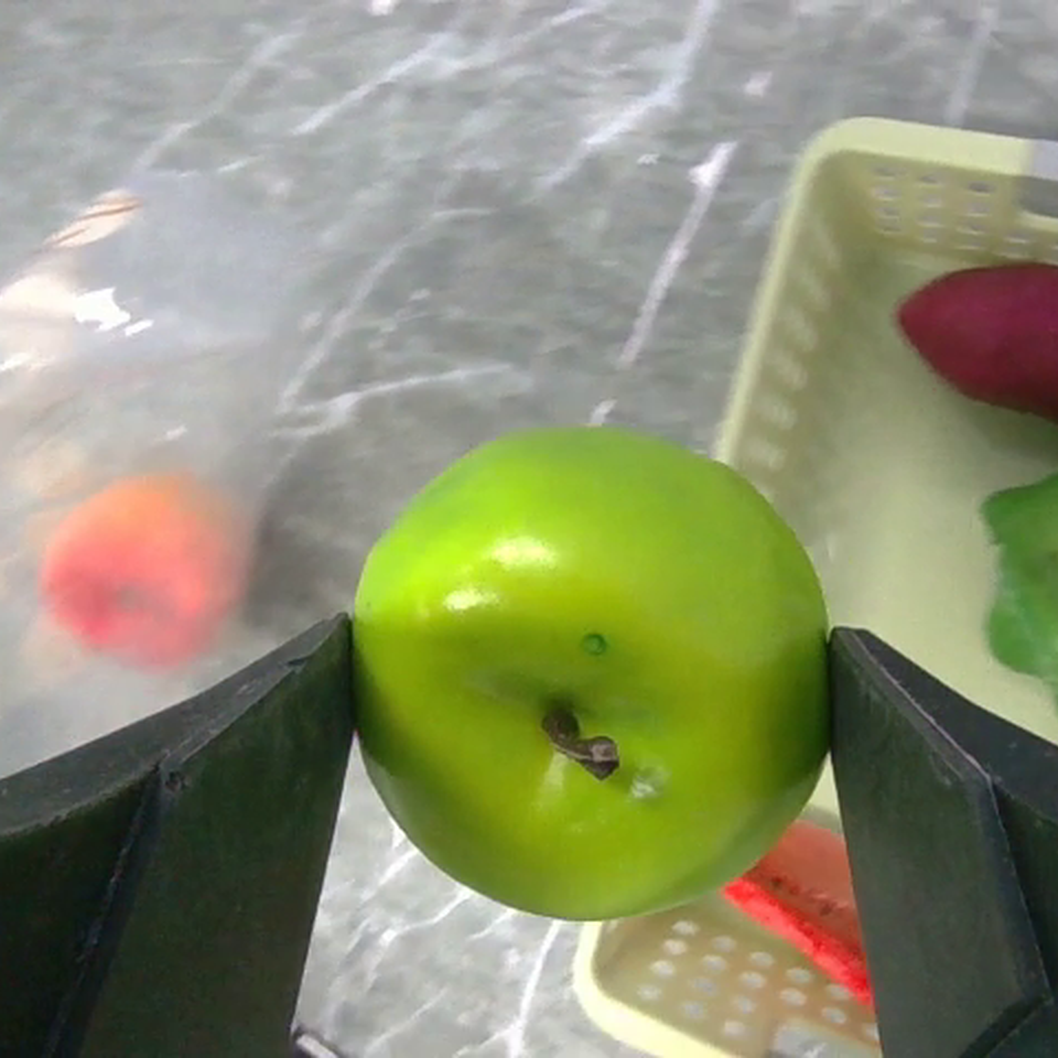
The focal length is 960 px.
Is the fruit near (x=589, y=611) too wide to grasp if the fingers open to 10 cm? -> No.
If a person carried the fruit near (x=589, y=611) to the purple sweet potato, would they be moving it farther from the camera or closer to the camera? -> Farther.
Moving the fruit near (x=589, y=611) horizontally to reach the purple sweet potato: right or left? -> Right.
Which way does the purple sweet potato have to go in the picture to reach the fruit near (x=589, y=611)? Up or down? -> Down.
